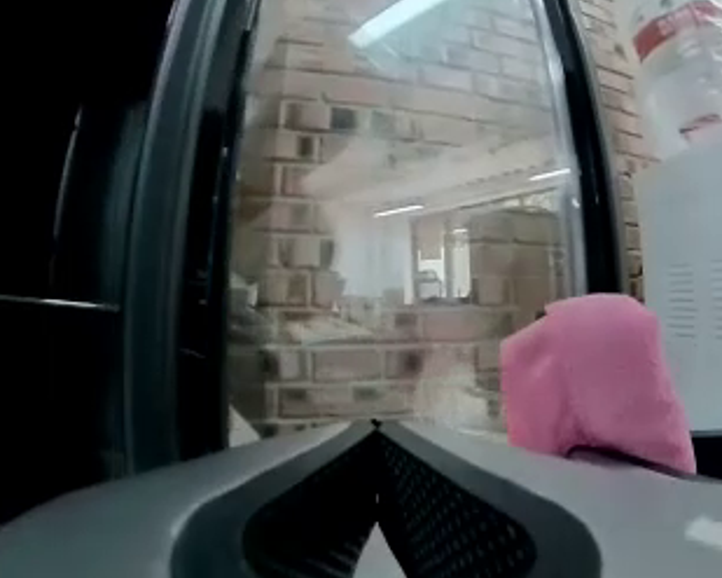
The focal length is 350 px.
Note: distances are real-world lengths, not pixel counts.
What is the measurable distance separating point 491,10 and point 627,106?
738 millimetres

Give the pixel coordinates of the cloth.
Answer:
(589, 375)

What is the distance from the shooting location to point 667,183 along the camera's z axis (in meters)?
0.445

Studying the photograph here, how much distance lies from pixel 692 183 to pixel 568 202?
33.5cm

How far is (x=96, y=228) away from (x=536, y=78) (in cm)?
60.7

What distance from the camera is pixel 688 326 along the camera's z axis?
1.406 ft

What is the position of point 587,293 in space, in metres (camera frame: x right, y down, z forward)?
(0.210, 0.008, 0.293)

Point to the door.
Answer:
(379,132)

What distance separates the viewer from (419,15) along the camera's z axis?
0.235 m

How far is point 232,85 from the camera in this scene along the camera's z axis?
14.3 centimetres

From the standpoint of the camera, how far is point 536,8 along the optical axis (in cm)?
29.6

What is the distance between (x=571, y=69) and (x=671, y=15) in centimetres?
40.6

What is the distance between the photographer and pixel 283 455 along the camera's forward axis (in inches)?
3.35

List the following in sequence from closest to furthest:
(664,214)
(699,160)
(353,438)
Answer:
(353,438) < (699,160) < (664,214)

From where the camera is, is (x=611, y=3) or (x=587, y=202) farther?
(x=611, y=3)

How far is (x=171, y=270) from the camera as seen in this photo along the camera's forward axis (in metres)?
0.119

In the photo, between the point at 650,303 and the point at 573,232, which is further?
the point at 650,303

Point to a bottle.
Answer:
(690, 36)

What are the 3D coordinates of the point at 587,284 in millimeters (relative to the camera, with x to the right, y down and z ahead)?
(210, -1, 293)

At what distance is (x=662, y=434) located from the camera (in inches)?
4.87
